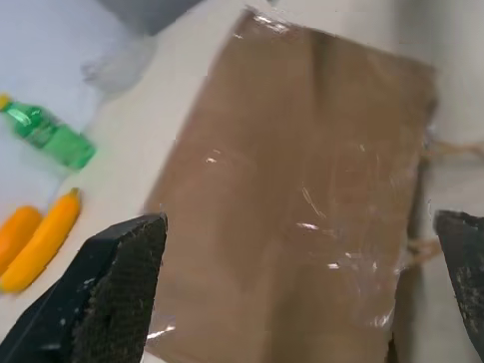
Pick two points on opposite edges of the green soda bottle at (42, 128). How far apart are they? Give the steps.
Real size ≈ 5.7 cm
Edge pixels: (31, 144), (52, 114)
Size in the image = √((52 − 31)² + (144 − 114)²) = 37 px
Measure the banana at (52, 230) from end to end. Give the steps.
Real size ≈ 15.7 cm
Edge pixels: (8, 292), (79, 195)
Size in the image = √((79 − 8)² + (292 − 195)²) = 120 px
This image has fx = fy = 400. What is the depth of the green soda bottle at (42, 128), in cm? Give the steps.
Distance from the camera = focal length × real size / size in the image = 400 × 5.7 / 37 = 61.6 cm
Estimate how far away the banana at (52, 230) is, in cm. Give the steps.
Distance from the camera = focal length × real size / size in the image = 400 × 15.7 / 120 = 52.3 cm
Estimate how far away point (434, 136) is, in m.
0.238
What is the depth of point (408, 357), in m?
0.176
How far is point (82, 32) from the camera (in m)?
0.818
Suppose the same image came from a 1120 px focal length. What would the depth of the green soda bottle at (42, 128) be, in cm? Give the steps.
Distance from the camera = focal length × real size / size in the image = 1120 × 5.7 / 37 = 172.5 cm
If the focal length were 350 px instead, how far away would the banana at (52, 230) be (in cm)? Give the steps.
Distance from the camera = focal length × real size / size in the image = 350 × 15.7 / 120 = 45.8 cm
